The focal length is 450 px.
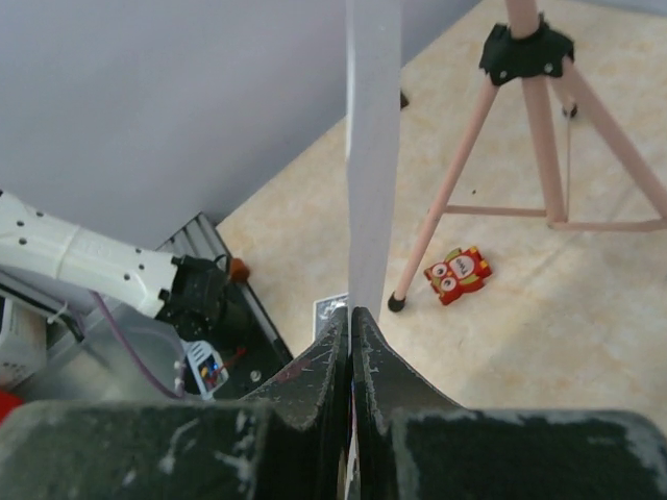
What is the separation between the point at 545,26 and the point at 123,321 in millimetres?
758

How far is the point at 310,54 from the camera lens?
2.629ft

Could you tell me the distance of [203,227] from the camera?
83.7 centimetres

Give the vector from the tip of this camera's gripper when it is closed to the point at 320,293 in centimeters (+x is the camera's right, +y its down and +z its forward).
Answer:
(-2.3, 3.8, 47.9)

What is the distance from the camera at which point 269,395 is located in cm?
7.9

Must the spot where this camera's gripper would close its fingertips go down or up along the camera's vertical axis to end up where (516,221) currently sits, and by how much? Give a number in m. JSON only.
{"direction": "up", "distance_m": 0.057}

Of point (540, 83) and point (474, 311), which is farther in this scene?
point (474, 311)

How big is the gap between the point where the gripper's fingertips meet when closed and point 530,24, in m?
0.262

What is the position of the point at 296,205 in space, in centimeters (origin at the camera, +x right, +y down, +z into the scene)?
(-6.0, -7.3, 75.6)

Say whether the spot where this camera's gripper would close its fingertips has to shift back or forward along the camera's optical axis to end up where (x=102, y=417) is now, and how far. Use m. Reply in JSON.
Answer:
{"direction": "back", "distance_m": 0.114}

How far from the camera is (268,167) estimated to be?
2.897ft

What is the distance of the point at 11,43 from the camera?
60.4 cm

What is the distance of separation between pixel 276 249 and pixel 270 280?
0.058 m

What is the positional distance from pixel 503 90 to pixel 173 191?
58.1cm

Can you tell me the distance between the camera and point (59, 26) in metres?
0.618

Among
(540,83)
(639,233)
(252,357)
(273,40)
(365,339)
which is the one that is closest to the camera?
(365,339)

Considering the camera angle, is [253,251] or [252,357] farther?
[253,251]

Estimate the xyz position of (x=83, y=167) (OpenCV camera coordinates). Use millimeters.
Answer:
(-387, -129, 725)

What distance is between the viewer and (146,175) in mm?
781

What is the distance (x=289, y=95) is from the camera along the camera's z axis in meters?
0.824

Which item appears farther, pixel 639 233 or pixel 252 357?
pixel 252 357

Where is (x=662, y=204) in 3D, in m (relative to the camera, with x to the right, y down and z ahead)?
(0.247, -0.034, 0.319)

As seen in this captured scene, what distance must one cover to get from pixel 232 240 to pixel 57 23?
38.1 cm

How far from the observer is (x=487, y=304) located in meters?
0.501

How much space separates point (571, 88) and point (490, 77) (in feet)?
0.194

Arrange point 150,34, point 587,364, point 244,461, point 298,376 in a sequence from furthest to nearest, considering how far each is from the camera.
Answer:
1. point 150,34
2. point 587,364
3. point 298,376
4. point 244,461

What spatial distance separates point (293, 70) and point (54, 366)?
669 millimetres
